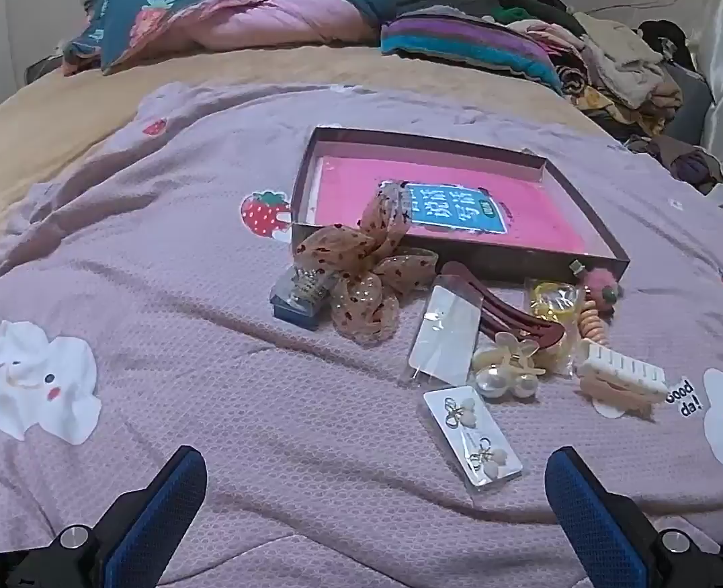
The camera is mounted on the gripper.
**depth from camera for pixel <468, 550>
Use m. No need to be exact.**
Roughly 0.17 m

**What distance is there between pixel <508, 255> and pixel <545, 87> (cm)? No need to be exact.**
Roughly 117 cm

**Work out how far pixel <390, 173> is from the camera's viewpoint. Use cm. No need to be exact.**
Roughly 46 cm

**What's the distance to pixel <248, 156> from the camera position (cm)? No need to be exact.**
Roughly 44 cm

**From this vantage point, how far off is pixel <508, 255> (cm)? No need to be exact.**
Roughly 32 cm

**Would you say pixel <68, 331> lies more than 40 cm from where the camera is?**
No

